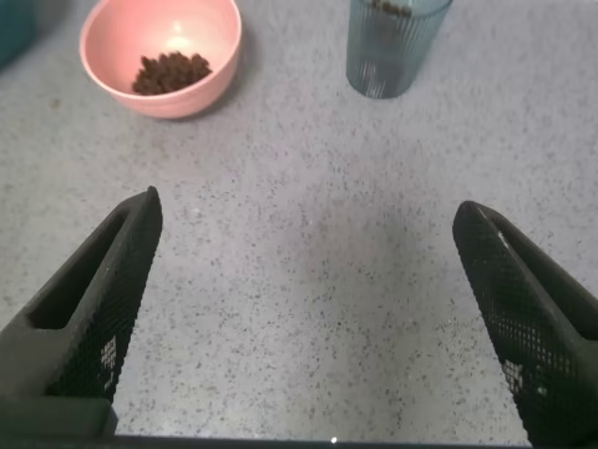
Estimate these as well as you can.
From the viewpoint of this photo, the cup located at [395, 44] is 35 cm away.
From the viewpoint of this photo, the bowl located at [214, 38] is 42 cm away.
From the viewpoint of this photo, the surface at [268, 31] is 46 cm away.
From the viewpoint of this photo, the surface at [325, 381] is 32 cm away.
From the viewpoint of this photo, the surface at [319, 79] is 43 cm away.
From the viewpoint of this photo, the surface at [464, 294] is 35 cm away.
